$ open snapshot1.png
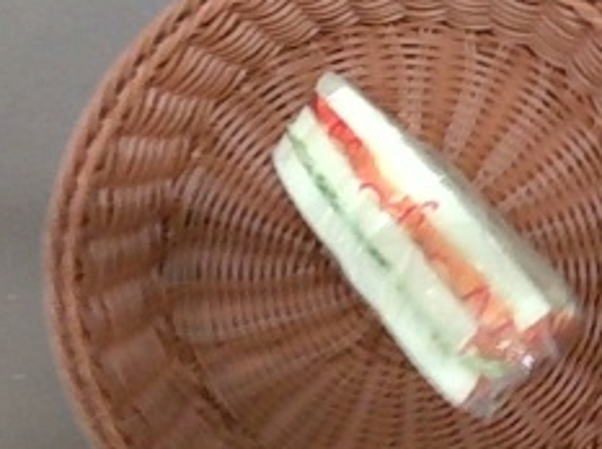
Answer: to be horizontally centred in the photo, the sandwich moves left.
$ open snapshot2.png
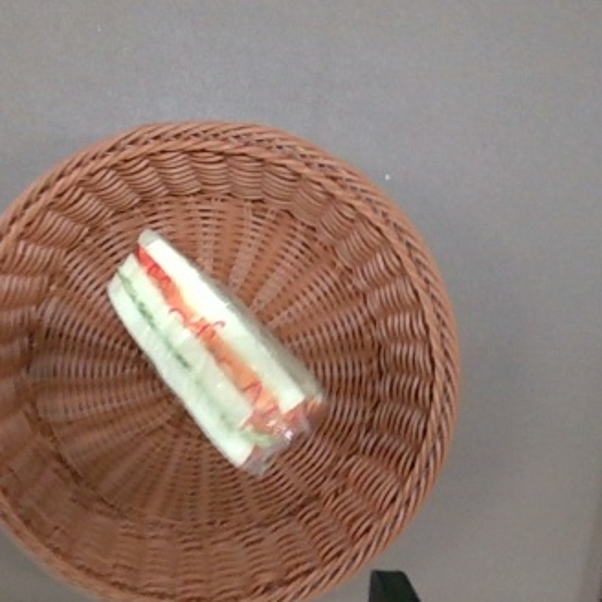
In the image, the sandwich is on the left.
